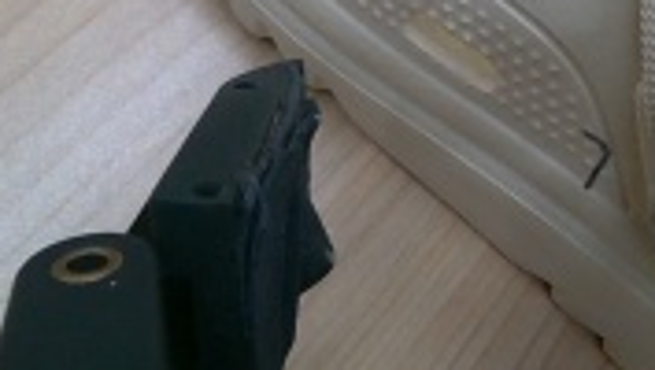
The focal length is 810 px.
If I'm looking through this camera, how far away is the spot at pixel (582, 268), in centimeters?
The depth is 14.7 centimeters.
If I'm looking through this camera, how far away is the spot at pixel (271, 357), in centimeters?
The depth is 8.6 centimeters.
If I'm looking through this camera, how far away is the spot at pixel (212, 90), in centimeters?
The depth is 16.4 centimeters.
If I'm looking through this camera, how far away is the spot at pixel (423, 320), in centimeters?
The depth is 16.1 centimeters.
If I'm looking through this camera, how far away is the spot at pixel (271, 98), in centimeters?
The depth is 9.6 centimeters.
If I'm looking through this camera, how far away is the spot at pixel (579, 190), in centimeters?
The depth is 13.7 centimeters.
